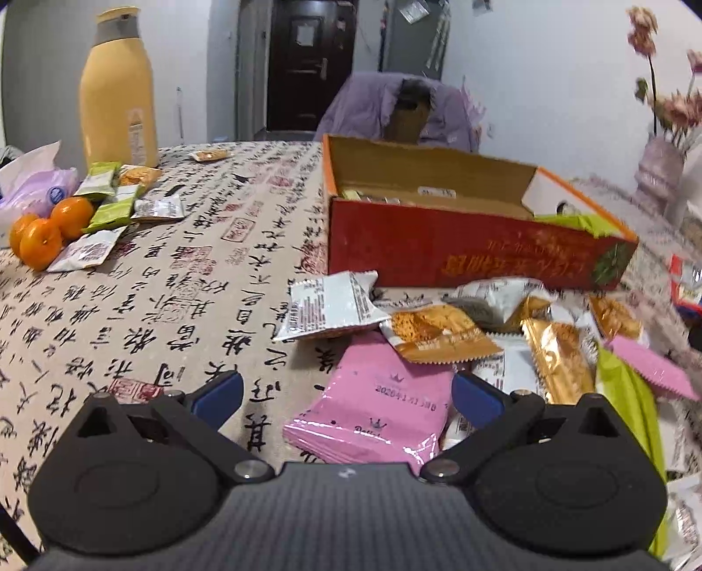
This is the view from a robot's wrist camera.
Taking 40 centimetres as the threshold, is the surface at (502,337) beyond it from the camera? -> no
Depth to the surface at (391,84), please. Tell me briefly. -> The depth of the surface at (391,84) is 101.3 centimetres.
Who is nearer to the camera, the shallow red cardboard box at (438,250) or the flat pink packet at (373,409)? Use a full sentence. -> Between the shallow red cardboard box at (438,250) and the flat pink packet at (373,409), the one more in the foreground is the flat pink packet.
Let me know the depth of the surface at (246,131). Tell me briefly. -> The surface at (246,131) is at a depth of 341.8 centimetres.
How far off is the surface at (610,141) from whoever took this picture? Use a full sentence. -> The camera sees the surface at (610,141) at a depth of 77.2 centimetres.
